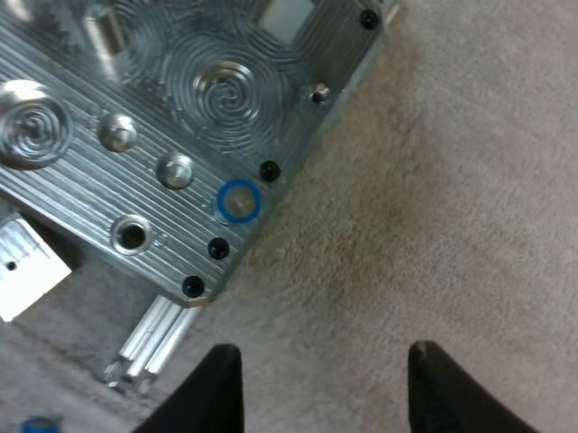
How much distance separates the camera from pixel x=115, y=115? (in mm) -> About 253 millimeters.
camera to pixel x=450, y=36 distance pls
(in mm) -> It's 354 millimeters away.
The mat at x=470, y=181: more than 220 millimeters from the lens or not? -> yep
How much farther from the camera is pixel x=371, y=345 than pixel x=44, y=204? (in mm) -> 92 millimeters.
